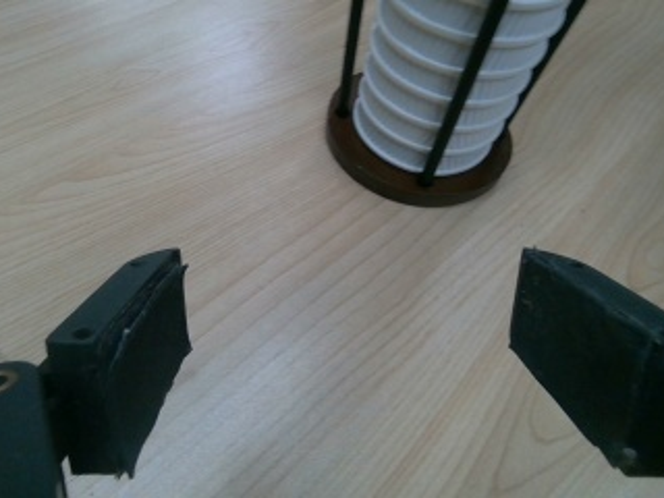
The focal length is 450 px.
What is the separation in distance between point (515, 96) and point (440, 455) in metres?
0.158

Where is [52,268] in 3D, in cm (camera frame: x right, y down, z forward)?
(-12.3, 0.9, 18.9)

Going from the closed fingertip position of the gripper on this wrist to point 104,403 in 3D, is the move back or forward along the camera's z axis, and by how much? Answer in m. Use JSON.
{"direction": "back", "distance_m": 0.049}

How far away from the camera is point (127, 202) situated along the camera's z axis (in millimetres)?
214

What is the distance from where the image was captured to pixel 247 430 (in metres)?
0.166

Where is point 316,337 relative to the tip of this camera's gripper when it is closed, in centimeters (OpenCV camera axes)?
(-0.9, 3.1, 7.8)

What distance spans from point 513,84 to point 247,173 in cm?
13.2

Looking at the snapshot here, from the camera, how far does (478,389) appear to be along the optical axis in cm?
18.9

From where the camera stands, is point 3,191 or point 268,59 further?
point 268,59

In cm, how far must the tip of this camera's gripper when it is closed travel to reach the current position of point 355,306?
9.1

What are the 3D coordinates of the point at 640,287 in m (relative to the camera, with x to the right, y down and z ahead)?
(0.150, 0.019, 0.230)

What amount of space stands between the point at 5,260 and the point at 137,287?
0.156 meters

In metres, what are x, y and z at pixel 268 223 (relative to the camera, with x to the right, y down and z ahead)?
(-0.031, -0.013, 0.220)

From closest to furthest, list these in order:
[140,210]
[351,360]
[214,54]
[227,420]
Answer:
[227,420] < [351,360] < [140,210] < [214,54]

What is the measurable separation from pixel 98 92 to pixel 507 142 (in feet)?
0.781

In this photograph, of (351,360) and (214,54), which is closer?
(351,360)

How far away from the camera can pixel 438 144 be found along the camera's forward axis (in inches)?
8.27

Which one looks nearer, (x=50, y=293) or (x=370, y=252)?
(x=50, y=293)

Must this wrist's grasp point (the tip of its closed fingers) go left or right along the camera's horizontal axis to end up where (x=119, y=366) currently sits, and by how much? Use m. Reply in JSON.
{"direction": "left", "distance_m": 0.035}

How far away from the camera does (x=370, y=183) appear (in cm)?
23.8

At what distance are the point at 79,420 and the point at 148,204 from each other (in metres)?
0.167

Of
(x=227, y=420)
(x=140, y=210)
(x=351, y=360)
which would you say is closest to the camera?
(x=227, y=420)

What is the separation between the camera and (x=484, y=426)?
18.1cm

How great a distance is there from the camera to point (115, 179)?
221 millimetres

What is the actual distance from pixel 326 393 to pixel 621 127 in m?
0.263

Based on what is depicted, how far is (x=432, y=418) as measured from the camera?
18.0 cm

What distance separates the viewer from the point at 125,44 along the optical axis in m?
0.281
